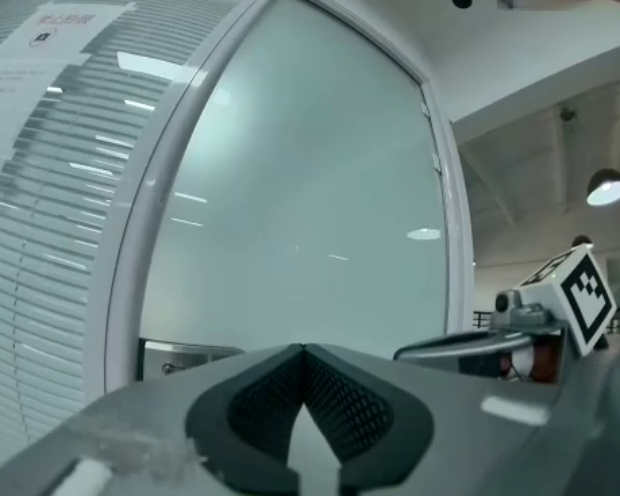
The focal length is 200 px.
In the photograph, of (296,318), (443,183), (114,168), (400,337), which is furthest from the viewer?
(443,183)

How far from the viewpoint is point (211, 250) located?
29.7 cm

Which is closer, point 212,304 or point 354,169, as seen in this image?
point 212,304

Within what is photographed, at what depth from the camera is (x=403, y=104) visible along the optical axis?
0.668m

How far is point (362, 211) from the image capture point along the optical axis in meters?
0.479

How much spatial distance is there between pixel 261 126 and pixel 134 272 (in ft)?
1.131

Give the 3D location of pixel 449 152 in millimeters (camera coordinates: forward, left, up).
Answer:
(735, -600, 400)

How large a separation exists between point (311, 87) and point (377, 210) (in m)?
0.368

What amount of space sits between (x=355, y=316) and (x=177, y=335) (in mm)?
345

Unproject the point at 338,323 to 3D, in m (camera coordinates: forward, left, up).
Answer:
(0.409, -0.059, -0.156)

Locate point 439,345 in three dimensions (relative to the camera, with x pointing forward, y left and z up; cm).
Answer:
(15.1, -11.0, -8.3)

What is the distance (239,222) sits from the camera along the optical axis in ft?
1.070

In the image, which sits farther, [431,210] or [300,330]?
[431,210]

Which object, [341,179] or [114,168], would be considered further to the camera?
[341,179]

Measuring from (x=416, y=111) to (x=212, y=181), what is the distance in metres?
0.876

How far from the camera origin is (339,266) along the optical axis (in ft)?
1.394

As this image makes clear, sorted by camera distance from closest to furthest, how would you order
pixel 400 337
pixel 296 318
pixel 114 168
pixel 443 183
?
1. pixel 114 168
2. pixel 296 318
3. pixel 400 337
4. pixel 443 183

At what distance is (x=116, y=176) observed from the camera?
19.4cm

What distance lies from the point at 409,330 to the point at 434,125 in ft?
2.827

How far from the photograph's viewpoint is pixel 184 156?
281mm

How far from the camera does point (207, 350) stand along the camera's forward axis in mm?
264

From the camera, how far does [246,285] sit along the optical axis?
1.053ft

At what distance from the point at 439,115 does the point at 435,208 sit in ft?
1.675
